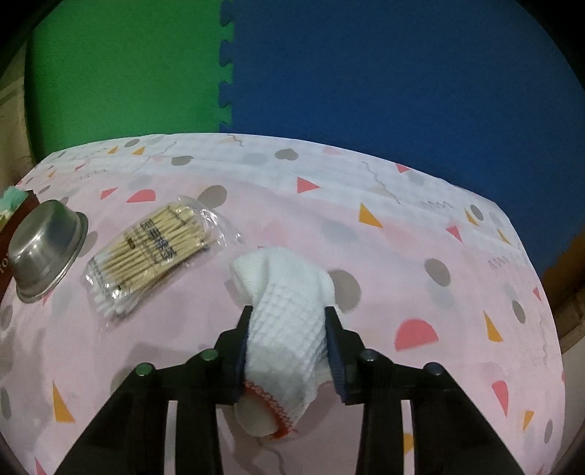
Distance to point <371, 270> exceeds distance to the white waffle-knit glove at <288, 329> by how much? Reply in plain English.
Measured from the camera, point <371, 270> sits behind the white waffle-knit glove at <288, 329> by 7.3 cm.
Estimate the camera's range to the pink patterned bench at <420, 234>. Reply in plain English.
The distance between the lens and the pink patterned bench at <420, 234> is 20.6 cm.
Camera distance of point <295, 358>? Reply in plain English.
The distance between the lens and point <295, 358> is 8.7 cm.
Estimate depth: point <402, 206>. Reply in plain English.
The image puts point <402, 206> at a depth of 23.5 cm.
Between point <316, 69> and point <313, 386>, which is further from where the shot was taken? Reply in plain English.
Out of point <313, 386> and point <316, 69>, the one further from the camera is point <316, 69>.
